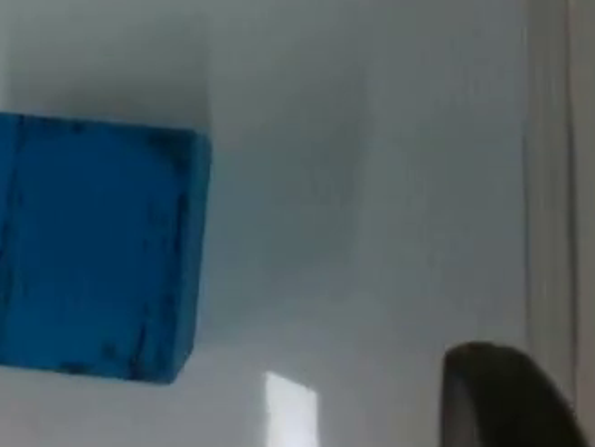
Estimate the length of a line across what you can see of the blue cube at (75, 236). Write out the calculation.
Physical span ≈ 5.0 cm
Endpoints: (61, 372), (88, 120)
Span in pixels = √((88 − 61)² + (372 − 120)²) = 253 px
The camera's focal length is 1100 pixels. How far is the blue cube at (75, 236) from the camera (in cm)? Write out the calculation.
Depth = focal length × physical span ÷ span in pixels = 1100 × 5.0 ÷ 253 = 21.7 cm
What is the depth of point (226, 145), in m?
0.27
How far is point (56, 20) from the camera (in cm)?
27.8
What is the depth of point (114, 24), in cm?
27.6
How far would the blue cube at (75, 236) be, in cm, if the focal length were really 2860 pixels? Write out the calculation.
Depth = focal length × physical span ÷ span in pixels = 2860 × 5.0 ÷ 253 = 56.5 cm
